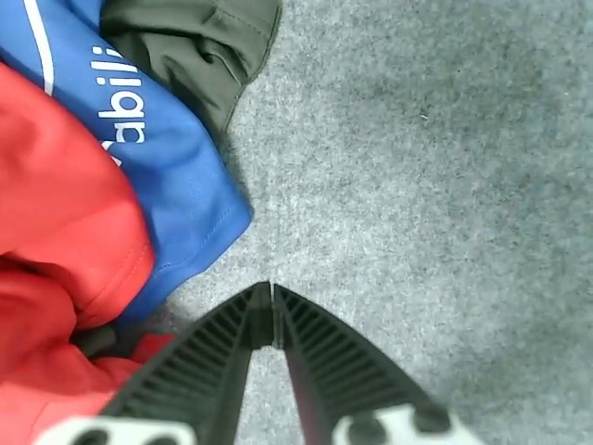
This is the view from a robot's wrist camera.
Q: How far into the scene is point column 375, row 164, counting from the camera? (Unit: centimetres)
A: Approx. 22.0 centimetres.
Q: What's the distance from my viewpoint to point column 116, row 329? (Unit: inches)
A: Approx. 9.2 inches.
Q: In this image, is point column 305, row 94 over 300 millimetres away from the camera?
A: No.
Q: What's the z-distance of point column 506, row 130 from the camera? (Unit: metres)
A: Approx. 0.212 metres.
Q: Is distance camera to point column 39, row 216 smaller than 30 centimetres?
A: Yes.
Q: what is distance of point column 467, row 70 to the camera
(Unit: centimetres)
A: Approx. 20.7 centimetres.
